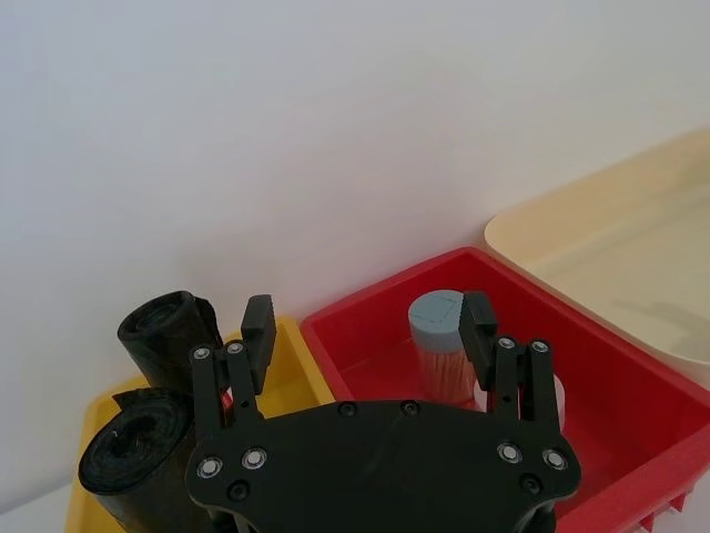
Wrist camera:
distance camera to pixel <614, 48>: 16.4 inches
distance camera to pixel <129, 98>: 10.9 inches
distance camera to pixel <605, 369>: 11.7 inches
distance camera to pixel <230, 304>: 14.2 inches
distance camera to pixel <401, 459>: 4.1 inches
distance camera to pixel <102, 279>: 12.3 inches
Distance (pixel <102, 279>, pixel <230, 304>): 3.7 inches
pixel <313, 239>–pixel <129, 98> distance: 6.6 inches
